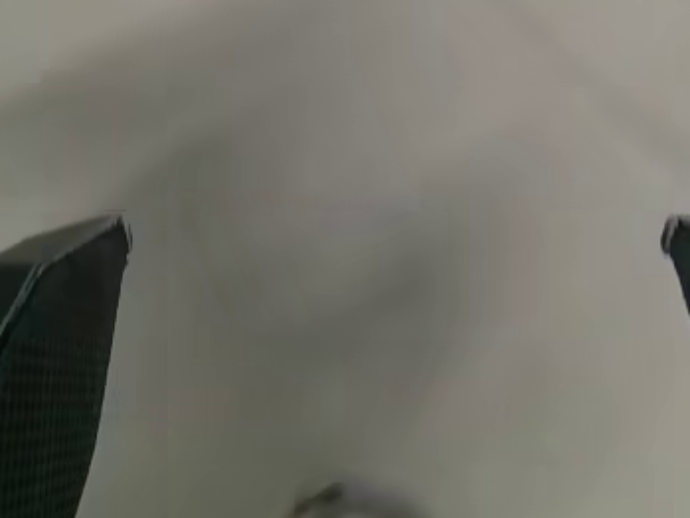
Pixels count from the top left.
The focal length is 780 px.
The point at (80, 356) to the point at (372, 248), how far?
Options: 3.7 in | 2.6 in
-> 3.7 in
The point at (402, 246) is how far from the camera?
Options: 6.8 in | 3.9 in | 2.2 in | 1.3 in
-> 6.8 in
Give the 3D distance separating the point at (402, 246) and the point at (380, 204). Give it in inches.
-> 0.5 in.
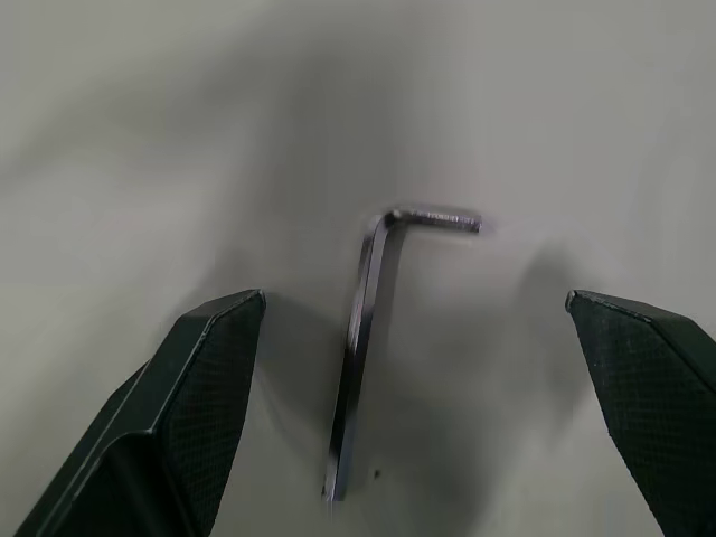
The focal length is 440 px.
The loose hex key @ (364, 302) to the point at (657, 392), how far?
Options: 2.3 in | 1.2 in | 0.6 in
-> 2.3 in
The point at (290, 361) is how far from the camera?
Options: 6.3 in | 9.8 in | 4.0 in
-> 4.0 in
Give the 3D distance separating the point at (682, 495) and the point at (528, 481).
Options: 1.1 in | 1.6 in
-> 1.6 in
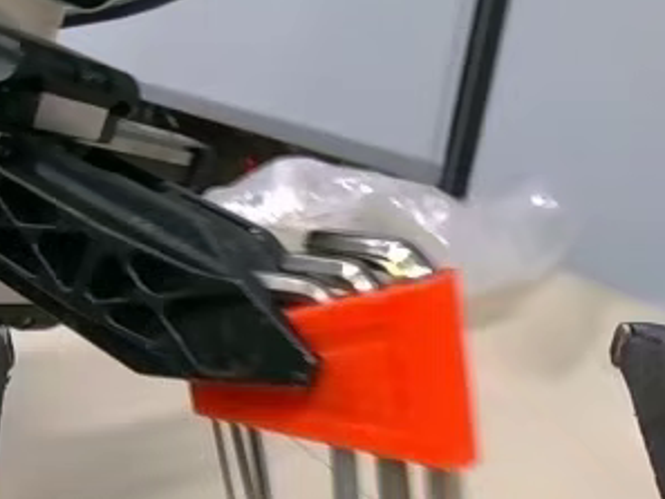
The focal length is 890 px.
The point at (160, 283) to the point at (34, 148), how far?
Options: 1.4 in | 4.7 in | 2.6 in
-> 1.4 in
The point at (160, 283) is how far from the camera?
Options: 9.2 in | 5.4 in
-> 5.4 in
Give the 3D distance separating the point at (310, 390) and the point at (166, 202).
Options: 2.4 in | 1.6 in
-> 1.6 in
